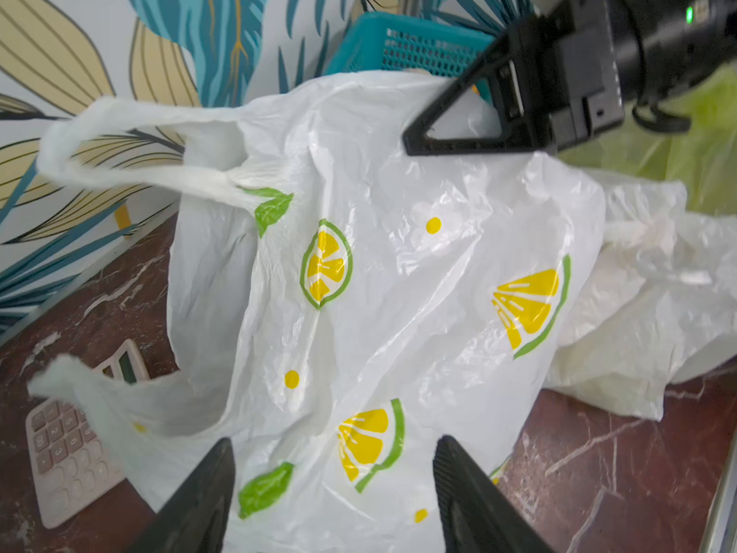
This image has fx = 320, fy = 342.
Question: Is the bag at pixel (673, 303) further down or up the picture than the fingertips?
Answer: up

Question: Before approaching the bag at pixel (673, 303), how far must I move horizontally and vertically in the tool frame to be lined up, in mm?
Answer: right 290 mm, then down 56 mm

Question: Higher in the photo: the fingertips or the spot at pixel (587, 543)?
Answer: the fingertips

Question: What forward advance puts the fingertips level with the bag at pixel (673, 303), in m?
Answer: 0.164 m

